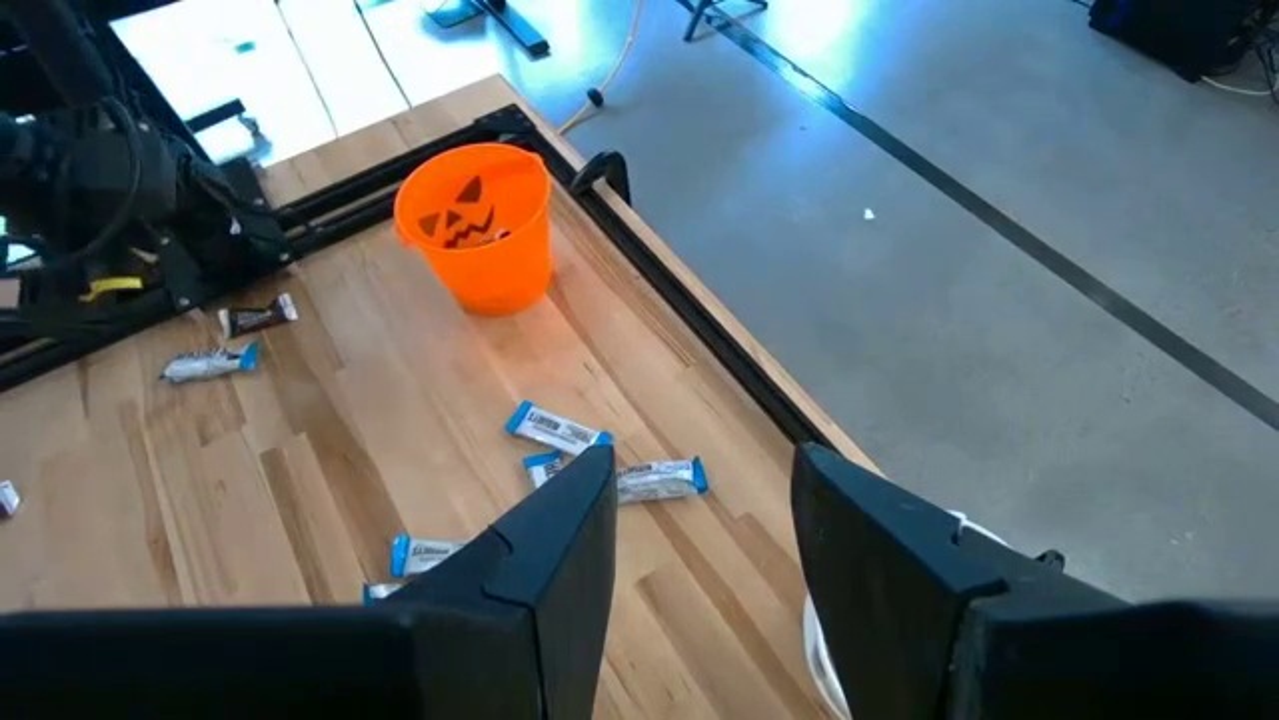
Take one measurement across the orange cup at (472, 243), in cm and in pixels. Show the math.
Actual size ≈ 16.8 cm
Edge pixels: (472, 145), (472, 311)
Apparent size = 311 - 145 = 166 px
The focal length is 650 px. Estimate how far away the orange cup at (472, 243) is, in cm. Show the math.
Depth = focal length · actual size / apparent size = 650 · 16.8 / 166 = 65.8 cm
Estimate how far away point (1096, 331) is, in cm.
166.8
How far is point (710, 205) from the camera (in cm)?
198.7
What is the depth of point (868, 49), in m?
2.416
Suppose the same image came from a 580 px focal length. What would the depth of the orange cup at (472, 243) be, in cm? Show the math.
Depth = focal length · actual size / apparent size = 580 · 16.8 / 166 = 58.7 cm
